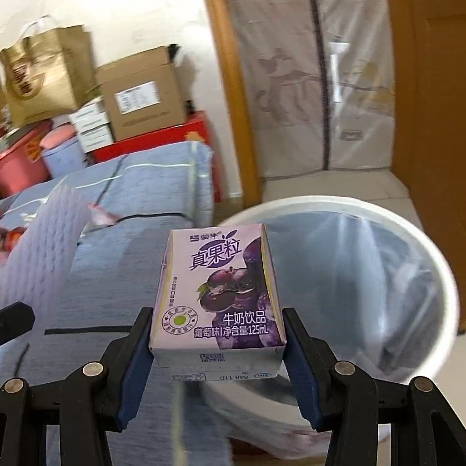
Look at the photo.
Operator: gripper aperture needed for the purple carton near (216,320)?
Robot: about 50 mm
